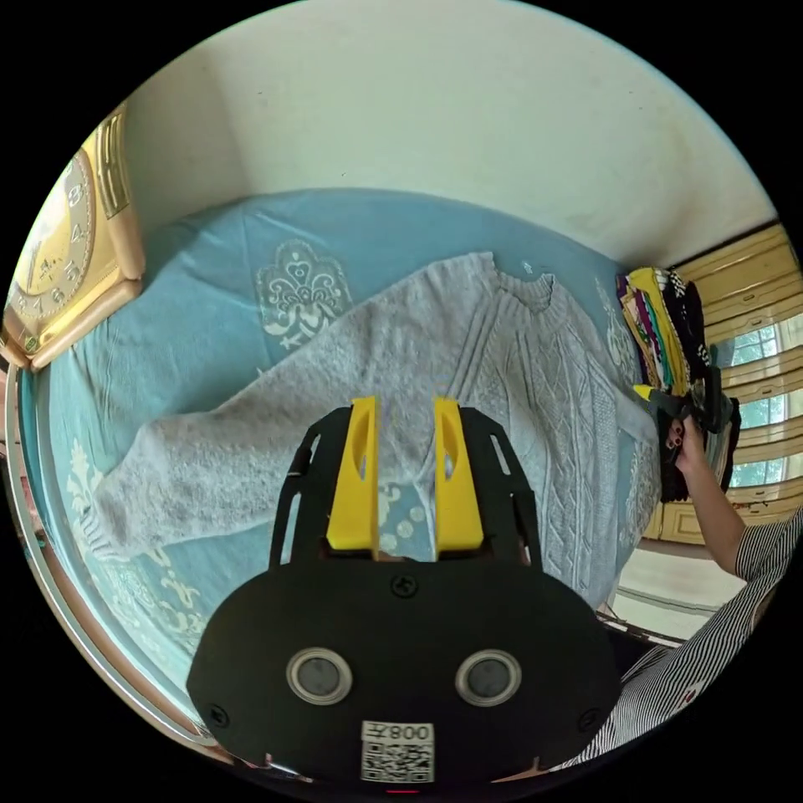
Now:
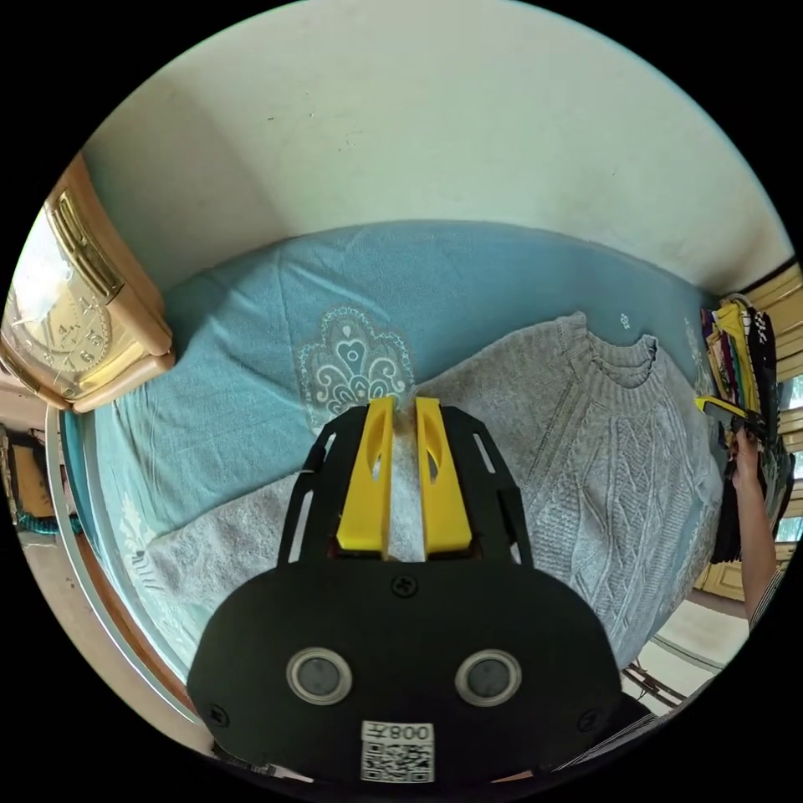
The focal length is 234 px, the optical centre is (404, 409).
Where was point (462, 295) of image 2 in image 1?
[388, 236]
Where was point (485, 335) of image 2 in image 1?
[406, 262]
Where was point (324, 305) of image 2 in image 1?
[279, 239]
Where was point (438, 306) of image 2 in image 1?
[369, 242]
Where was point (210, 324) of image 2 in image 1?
[179, 257]
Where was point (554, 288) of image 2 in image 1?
[465, 237]
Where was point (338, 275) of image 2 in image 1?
[291, 220]
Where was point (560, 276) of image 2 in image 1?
[470, 229]
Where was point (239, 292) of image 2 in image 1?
[208, 231]
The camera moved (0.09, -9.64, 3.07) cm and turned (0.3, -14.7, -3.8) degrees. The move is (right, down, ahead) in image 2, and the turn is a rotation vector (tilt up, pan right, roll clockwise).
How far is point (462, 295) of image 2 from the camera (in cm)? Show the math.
Same point in image 1: (388, 236)
Lens distortion: too large to triangulate
Depth ≈ 19.8 cm
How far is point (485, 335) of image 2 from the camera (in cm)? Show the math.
Same point in image 1: (406, 262)
Lens distortion: too large to triangulate
Depth ≈ 19.6 cm
